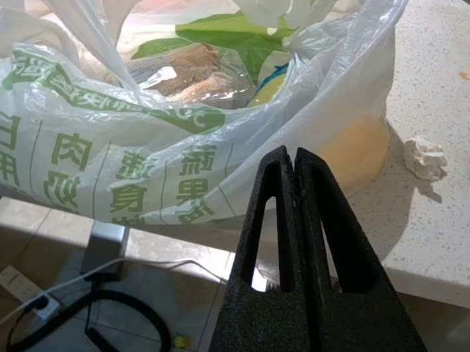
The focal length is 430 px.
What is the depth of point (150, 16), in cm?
53.3
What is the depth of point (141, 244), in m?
1.32
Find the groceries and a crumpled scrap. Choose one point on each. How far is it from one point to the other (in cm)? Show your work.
Groceries: pixel (201, 69), depth ≈ 46.2 cm
Crumpled scrap: pixel (424, 157), depth ≈ 41.4 cm
Gap across the image ≈ 24.3 cm
Depth gap = 46.2 - 41.4 = 4.8 cm
Distance = sqrt(gap across the image^2 + depth gap^2) = sqrt(24.3^2 + 4.8^2) = 24.8 cm
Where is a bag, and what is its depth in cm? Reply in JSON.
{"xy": [96, 102], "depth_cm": 33.1}
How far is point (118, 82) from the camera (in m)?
0.40
